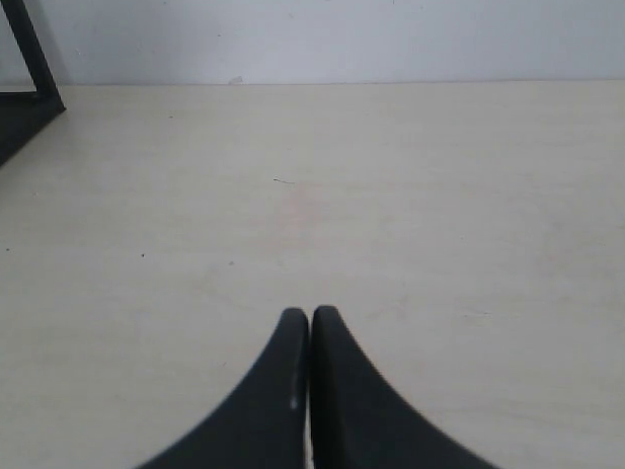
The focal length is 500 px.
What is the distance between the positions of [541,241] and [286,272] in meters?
0.201

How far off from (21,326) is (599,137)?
1.802ft

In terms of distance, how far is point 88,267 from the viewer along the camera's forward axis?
0.408m

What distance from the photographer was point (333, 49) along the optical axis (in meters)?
0.637

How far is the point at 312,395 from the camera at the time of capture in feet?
0.326

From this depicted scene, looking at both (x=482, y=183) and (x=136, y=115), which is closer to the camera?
(x=482, y=183)

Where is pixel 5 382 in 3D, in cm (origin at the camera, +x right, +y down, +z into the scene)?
(-19.6, 9.4, 32.7)

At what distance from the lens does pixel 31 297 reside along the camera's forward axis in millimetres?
386

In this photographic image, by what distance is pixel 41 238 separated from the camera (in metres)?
0.443

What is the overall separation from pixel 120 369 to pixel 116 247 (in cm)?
13.0

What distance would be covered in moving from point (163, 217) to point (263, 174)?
0.351ft

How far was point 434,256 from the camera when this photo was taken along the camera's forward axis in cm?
38.9

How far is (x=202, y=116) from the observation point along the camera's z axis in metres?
0.614

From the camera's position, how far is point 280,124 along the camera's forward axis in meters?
0.586

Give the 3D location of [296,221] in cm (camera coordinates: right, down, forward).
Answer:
(-1.4, -1.2, 43.7)

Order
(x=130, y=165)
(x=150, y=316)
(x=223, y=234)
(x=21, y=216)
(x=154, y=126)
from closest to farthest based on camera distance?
(x=150, y=316), (x=223, y=234), (x=21, y=216), (x=130, y=165), (x=154, y=126)

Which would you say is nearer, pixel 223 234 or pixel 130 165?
pixel 223 234

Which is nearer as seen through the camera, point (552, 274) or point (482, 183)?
point (552, 274)

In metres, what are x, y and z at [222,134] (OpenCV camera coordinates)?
(-0.105, -0.116, 0.574)

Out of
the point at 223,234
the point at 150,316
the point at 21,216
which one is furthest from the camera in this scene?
the point at 21,216

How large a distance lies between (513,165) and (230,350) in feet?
1.059

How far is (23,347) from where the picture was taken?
348 mm

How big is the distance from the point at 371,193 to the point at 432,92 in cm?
23.7
